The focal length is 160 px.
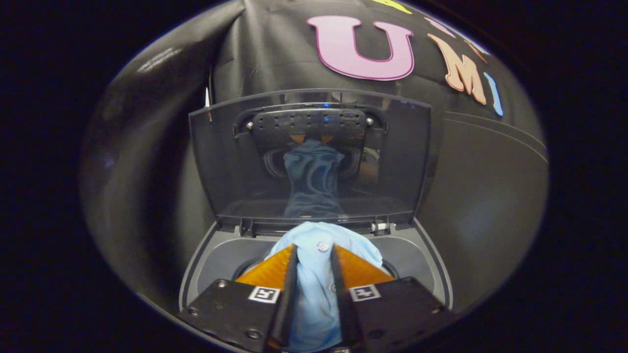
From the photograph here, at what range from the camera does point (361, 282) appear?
79 mm

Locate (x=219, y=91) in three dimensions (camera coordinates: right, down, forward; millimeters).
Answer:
(-241, -258, 276)

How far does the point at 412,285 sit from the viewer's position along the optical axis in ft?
0.198

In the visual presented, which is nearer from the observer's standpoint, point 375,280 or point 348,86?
point 375,280

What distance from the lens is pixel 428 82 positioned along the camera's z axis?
0.287m

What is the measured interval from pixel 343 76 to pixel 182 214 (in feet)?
1.775

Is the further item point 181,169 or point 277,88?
point 277,88

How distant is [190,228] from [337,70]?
0.567m

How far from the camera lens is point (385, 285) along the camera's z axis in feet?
0.215

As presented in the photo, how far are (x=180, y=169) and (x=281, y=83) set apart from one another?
340 millimetres

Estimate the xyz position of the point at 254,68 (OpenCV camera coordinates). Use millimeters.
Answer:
(-165, -345, 290)

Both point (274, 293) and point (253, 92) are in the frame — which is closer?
point (274, 293)

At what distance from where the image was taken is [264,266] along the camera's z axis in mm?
103

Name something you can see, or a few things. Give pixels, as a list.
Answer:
- small top-loading washing machine (422,274)
- blue shirt (314,235)

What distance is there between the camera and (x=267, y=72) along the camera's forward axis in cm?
30.6

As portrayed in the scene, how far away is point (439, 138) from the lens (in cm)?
38.7

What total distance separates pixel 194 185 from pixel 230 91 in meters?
0.268

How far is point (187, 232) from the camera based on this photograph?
0.262 meters
